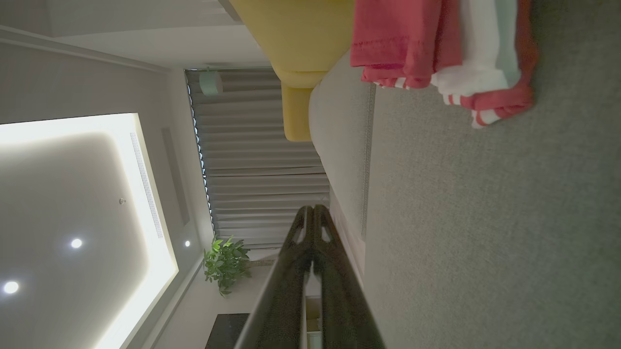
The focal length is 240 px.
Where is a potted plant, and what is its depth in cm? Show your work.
Position in the image: (225, 260)
Opposite edges: (204, 270), (246, 263)
Apparent span = sqrt((246 - 204)**2 + (270 - 263)**2) = 43 px
True span ~ 58.1 cm
Depth = focal length * true span / apparent span = 240 * 58.1 / 43 = 324.3 cm
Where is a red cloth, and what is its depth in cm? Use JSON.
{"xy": [419, 38], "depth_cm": 12.4}
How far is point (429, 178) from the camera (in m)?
0.20
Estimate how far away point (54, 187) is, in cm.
176.3
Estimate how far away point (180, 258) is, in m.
3.51
